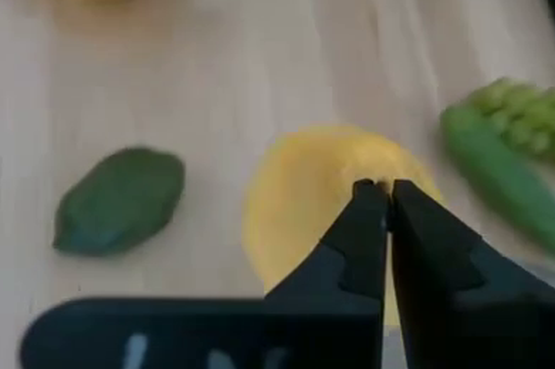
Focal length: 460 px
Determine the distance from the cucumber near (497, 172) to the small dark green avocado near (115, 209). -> 24.4 cm or so.
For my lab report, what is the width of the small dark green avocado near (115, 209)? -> Probably around 4.5 cm.
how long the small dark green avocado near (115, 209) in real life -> Somewhere around 7.2 cm.
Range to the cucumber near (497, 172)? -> Looks like 32.3 cm.
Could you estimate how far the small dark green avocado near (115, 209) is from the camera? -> Approximately 23.6 cm.
